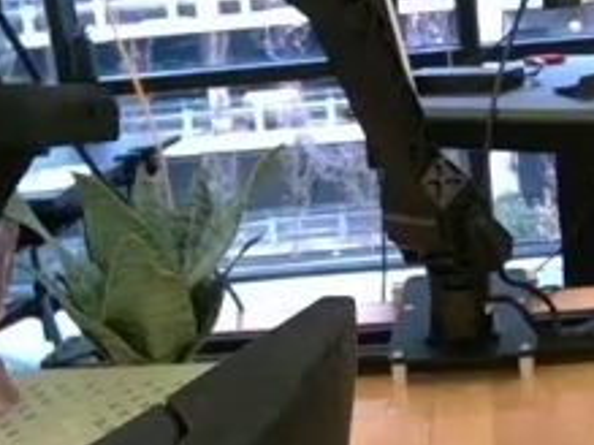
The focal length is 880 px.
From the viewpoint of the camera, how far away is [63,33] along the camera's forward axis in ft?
11.25

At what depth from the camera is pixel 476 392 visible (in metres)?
0.70

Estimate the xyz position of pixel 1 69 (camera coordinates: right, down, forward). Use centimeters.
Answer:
(-14.3, -7.6, 45.7)

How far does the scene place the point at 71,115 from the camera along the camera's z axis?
1.448ft

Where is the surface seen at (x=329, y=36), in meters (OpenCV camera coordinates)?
(0.025, -0.135, 0.637)

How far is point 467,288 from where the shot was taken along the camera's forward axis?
737 mm

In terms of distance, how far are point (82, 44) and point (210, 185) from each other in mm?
2984

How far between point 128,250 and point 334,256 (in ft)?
9.61

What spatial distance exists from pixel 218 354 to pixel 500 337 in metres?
0.26

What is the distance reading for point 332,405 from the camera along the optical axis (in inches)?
3.60

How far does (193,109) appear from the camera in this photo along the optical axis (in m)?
3.43

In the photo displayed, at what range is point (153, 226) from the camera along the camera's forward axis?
0.55m

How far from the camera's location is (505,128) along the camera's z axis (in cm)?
112.6

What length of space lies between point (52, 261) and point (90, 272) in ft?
0.08

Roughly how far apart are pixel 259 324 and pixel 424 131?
0.921ft

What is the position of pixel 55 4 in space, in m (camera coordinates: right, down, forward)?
(-0.882, -0.818, 3.416)

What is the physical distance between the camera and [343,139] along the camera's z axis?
11.002 feet
